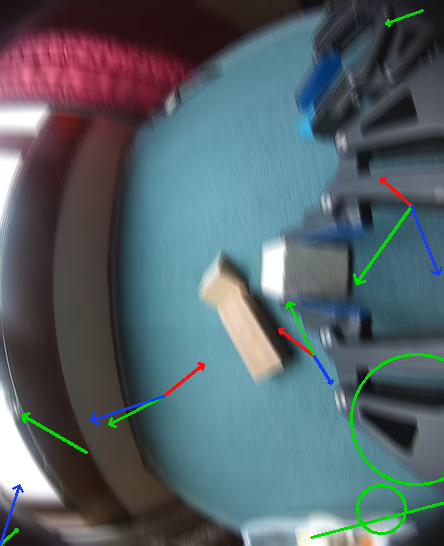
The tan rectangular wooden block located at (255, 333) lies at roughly fourteen centimetres from the camera.
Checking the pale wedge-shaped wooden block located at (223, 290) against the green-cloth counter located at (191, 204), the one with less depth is the pale wedge-shaped wooden block.
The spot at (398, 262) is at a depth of nine centimetres.
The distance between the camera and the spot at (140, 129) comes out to thirty-five centimetres.
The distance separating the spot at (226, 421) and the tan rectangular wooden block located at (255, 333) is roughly eleven centimetres.
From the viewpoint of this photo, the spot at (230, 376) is seventeen centimetres away.
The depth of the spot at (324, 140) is twelve centimetres.
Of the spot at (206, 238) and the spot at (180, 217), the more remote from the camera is the spot at (180, 217).
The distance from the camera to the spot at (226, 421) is seventeen centimetres.
